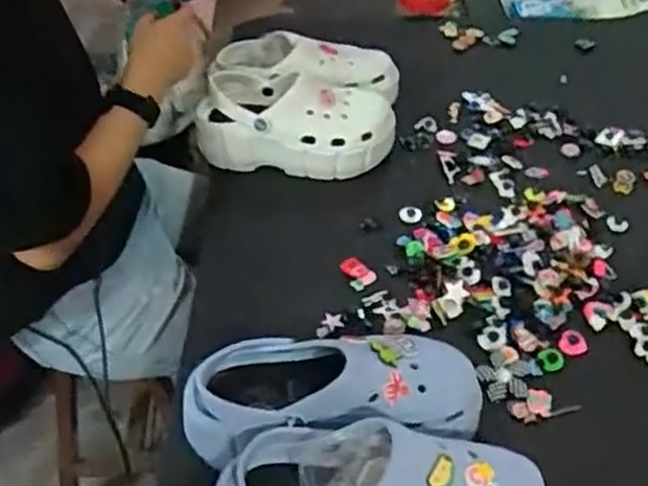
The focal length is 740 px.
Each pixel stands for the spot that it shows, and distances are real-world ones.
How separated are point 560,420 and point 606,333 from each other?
11.8 cm

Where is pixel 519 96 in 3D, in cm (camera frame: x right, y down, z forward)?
(29.4, -22.0, 109.5)

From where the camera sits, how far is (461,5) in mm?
1288

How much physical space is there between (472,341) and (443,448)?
0.697 ft

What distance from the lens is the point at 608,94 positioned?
3.496 feet

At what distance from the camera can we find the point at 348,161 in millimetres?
892

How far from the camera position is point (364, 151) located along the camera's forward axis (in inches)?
34.87

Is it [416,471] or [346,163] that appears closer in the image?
[416,471]

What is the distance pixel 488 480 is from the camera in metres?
0.550

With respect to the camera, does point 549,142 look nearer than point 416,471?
No

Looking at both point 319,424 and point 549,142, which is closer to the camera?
point 319,424

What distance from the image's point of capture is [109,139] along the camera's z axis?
0.819 metres

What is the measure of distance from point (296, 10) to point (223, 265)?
1.937ft

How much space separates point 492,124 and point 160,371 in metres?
0.565

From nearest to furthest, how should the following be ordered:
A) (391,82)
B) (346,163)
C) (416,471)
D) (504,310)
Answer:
(416,471) → (504,310) → (346,163) → (391,82)

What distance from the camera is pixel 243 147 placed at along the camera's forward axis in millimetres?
906

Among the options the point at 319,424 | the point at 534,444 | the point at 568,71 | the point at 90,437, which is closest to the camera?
the point at 319,424

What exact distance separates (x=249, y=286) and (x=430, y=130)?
1.084 ft

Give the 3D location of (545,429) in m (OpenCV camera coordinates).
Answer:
(0.202, 0.170, 0.679)

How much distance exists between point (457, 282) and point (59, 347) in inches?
21.55

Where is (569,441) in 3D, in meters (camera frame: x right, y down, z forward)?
(0.221, 0.178, 0.669)

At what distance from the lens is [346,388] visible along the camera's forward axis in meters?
0.594

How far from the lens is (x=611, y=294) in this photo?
2.559ft
